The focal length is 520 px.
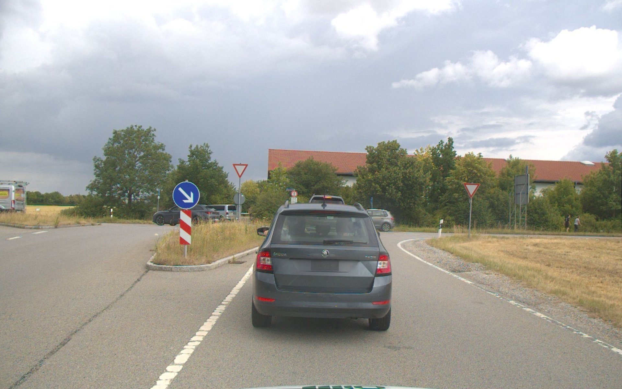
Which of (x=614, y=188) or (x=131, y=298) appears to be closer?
(x=131, y=298)

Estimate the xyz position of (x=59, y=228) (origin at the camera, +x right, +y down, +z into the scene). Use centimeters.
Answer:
(-1178, 163, 2400)

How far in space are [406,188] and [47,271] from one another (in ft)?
138

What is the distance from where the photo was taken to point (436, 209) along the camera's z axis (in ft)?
189

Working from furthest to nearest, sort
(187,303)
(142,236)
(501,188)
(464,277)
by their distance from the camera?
(501,188)
(142,236)
(464,277)
(187,303)

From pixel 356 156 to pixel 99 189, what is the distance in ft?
130

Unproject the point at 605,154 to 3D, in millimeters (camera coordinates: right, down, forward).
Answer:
(30491, -3740, 55078)

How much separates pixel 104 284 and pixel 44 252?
20.2 feet

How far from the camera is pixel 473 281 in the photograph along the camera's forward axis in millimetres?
11088

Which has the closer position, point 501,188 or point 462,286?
point 462,286

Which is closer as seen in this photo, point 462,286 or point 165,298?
point 165,298

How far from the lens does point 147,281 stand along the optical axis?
30.7ft

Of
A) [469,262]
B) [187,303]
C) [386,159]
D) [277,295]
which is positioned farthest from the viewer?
[386,159]

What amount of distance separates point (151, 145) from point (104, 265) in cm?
3876

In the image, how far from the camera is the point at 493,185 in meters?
55.3

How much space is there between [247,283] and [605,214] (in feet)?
181

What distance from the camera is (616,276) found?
1321 centimetres

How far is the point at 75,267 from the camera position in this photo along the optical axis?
36.2 feet

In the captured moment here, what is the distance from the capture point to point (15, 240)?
17660mm

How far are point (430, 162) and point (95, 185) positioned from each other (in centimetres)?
3452

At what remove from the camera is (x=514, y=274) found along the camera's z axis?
12.3m

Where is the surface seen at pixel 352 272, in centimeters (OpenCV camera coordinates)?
(38, 82, 557)

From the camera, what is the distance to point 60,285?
8764 millimetres
